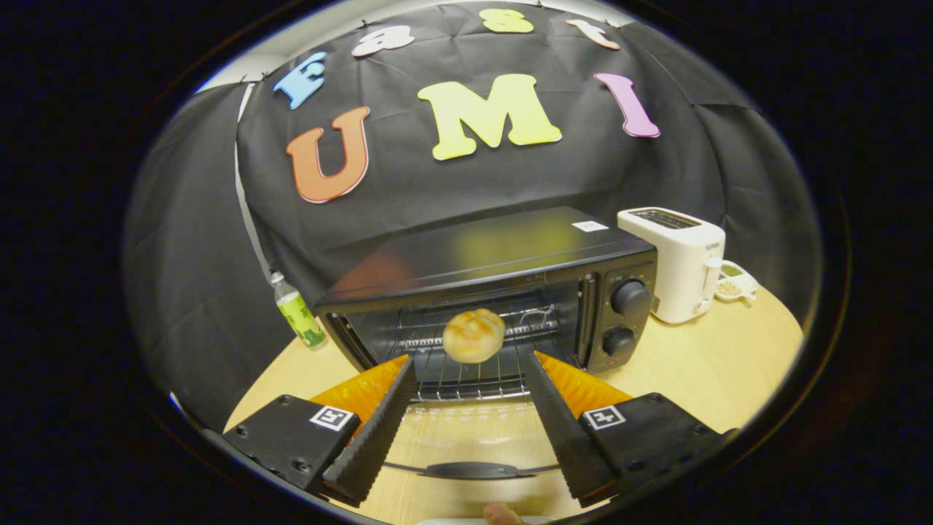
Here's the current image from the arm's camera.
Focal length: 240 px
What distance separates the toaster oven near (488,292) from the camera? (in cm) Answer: 17.5 centimeters.
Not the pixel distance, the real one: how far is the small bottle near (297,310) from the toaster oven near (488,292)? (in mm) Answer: 423 millimeters.
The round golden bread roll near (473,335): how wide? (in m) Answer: 0.064 meters.
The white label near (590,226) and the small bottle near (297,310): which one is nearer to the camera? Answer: The white label.
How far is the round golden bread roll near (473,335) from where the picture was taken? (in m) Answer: 0.228 meters.
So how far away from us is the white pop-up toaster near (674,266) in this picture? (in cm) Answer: 23.2 centimeters.
